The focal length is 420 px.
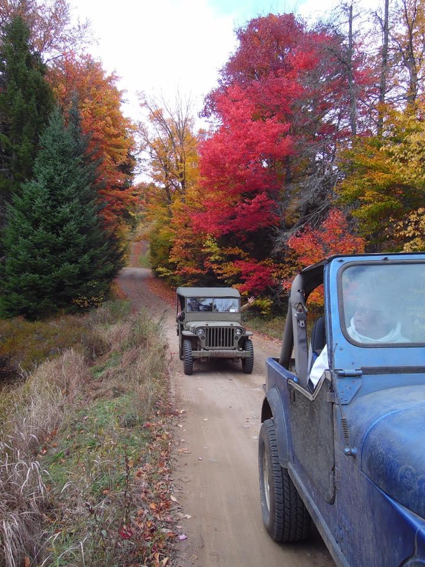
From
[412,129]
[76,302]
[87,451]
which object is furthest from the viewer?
[76,302]

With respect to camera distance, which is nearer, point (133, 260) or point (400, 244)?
point (400, 244)

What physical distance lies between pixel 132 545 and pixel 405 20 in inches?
601

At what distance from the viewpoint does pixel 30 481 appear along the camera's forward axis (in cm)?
347

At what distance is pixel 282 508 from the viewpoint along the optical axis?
3.21 m

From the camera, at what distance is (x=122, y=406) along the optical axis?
254 inches

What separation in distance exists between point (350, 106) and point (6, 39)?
17.0 meters

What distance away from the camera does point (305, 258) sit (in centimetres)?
1236

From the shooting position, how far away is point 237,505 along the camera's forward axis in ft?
13.6

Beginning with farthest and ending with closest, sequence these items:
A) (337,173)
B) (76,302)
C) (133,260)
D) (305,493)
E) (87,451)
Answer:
1. (133,260)
2. (76,302)
3. (337,173)
4. (87,451)
5. (305,493)

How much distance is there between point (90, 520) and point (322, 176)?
1291 centimetres

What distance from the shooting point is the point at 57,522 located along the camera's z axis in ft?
10.5

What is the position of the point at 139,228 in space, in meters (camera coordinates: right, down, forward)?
(-9.34, -6.94, 53.75)

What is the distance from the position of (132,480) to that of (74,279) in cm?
1416

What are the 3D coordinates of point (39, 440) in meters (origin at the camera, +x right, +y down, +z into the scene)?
(-2.09, 1.90, 5.10)

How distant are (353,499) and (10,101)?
22.7 metres

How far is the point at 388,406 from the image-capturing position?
6.08 feet

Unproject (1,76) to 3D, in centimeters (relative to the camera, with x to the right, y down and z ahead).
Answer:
(-1036, -1016, 2077)

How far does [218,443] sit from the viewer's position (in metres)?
5.80

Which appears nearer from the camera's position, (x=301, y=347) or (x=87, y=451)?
(x=301, y=347)

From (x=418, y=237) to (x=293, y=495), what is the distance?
769 centimetres

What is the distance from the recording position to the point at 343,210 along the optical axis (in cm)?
1329

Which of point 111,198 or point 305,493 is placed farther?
point 111,198
